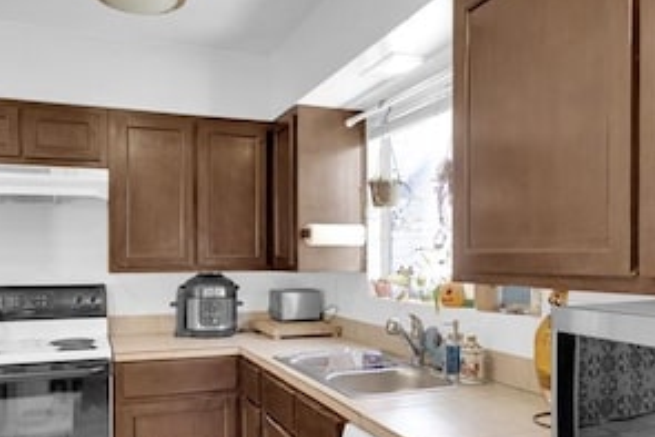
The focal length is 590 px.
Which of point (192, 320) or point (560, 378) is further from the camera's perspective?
point (192, 320)

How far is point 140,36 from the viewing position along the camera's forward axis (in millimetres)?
3243

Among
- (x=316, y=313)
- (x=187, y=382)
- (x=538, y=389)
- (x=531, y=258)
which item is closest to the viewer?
(x=531, y=258)

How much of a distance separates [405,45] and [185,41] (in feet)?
4.92

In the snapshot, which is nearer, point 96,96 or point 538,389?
point 538,389

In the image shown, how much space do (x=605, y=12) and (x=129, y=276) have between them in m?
2.80

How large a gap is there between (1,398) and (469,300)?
2025 millimetres

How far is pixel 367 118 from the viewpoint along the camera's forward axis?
3.16 meters

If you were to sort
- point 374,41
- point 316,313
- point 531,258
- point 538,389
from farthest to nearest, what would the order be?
point 316,313
point 374,41
point 538,389
point 531,258

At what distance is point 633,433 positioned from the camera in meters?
1.03

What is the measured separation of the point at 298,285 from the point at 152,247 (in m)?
0.97

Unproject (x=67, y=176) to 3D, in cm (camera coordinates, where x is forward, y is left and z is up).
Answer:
(291, 127, 19)

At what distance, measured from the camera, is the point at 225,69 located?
349cm

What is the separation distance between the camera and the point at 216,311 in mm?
3213

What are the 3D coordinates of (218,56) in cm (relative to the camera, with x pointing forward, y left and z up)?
(349, 63, 91)

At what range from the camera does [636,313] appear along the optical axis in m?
1.06

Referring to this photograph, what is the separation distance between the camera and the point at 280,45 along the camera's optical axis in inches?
133

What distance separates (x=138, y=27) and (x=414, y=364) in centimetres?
218

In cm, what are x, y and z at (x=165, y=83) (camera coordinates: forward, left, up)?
(336, 90, 74)

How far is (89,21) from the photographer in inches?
119

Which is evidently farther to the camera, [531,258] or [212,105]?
[212,105]

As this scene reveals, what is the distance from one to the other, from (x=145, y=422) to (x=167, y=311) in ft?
2.63

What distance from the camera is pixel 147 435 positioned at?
2744mm
